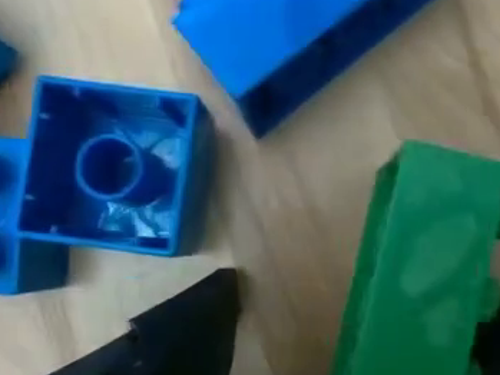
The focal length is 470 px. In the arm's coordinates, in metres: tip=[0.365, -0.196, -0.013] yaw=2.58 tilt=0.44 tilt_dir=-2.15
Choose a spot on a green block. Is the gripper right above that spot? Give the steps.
Green block: at (423, 299)
Spot straight below the gripper: (353, 298)
Error right in the picture ≈ 0.006 m
Error up in the picture ≈ 0.003 m
Picture right, in the arm's axes = (cos(yaw), sin(yaw)) = (cos(2.58), sin(2.58)) = (-0.846, 0.533)
Picture up, in the arm's axes = (-sin(yaw), cos(yaw)) = (-0.533, -0.846)
Move = error right * picture right + error up * picture up = 0.006 * (-0.846, 0.533) + 0.003 * (-0.533, -0.846) = (-0.007, 0.001) m
Target = tip + move = (0.365, -0.196) + (-0.007, 0.001) = (0.358, -0.195) m
Distance to move = sqrt((-0.007)^2 + 0.001^2) = 0.007 m
Lined up (within 0.02 m)? 0.007 < 0.02, so yes
